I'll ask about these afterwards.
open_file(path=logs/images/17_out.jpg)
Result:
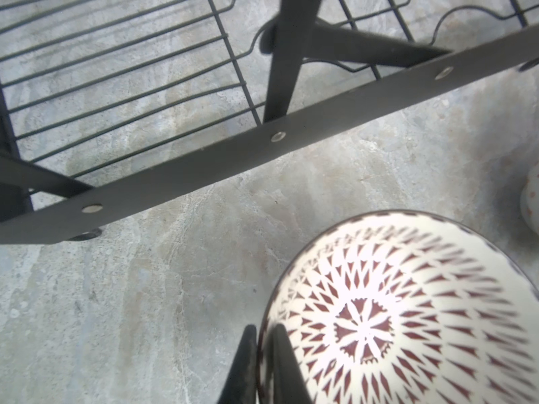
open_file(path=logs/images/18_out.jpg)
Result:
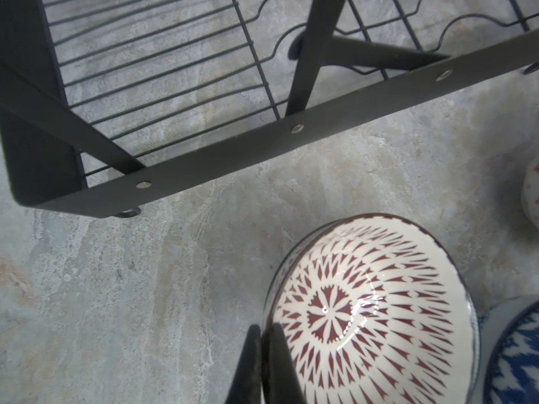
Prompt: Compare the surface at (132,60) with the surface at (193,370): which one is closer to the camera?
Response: surface at (193,370)

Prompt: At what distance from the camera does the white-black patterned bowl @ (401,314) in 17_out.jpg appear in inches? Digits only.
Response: 5.2

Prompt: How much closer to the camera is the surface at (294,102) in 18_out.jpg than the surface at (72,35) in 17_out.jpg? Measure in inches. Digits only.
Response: 2.0

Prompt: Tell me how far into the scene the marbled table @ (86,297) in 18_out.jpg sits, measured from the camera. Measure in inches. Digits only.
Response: 6.8

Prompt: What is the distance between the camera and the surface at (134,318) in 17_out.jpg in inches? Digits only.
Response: 5.9

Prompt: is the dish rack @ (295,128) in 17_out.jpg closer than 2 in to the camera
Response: No

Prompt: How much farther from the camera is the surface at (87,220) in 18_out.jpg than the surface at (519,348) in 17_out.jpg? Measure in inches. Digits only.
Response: 3.3

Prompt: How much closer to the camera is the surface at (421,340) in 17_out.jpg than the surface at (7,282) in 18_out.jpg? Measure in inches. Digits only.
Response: 1.8

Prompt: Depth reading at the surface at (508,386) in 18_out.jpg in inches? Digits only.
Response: 4.4

